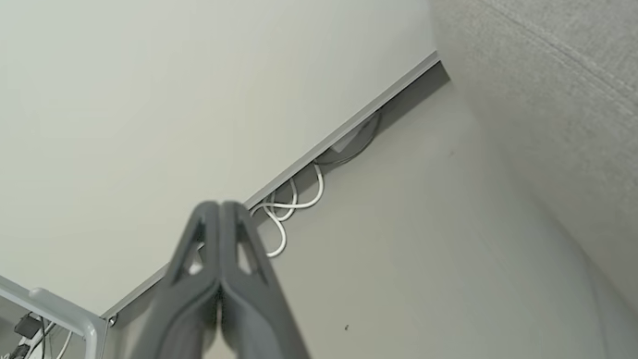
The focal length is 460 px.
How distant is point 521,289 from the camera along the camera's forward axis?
1.819 ft

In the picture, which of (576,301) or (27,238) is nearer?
(576,301)

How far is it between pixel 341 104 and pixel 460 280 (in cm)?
34.0

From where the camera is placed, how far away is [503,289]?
566 millimetres

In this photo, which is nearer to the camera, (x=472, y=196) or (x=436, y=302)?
(x=436, y=302)

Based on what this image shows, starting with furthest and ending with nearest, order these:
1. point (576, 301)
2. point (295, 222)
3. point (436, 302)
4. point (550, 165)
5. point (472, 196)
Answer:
point (295, 222)
point (472, 196)
point (436, 302)
point (576, 301)
point (550, 165)

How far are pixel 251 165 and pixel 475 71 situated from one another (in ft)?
1.632

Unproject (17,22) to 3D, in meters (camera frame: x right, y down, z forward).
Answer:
(-0.420, -0.224, 0.566)

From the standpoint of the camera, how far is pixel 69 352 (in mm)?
1094

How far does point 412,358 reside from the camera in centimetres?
57.3

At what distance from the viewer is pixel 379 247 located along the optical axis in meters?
0.705

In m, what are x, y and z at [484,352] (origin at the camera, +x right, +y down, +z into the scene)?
(0.178, 0.191, 0.534)

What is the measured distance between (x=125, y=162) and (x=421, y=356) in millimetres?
540

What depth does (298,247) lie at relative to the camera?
810 mm

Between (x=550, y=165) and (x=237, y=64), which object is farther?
(x=237, y=64)

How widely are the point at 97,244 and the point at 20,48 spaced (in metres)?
0.398

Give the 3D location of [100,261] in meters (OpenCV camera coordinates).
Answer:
(-0.441, 0.167, 0.846)

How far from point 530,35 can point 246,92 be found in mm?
493

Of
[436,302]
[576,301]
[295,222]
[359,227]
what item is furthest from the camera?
[295,222]

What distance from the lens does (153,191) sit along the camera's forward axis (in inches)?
30.88

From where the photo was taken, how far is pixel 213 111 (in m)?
0.726

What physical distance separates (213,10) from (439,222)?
1.438 ft

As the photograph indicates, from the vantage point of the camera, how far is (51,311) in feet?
2.841
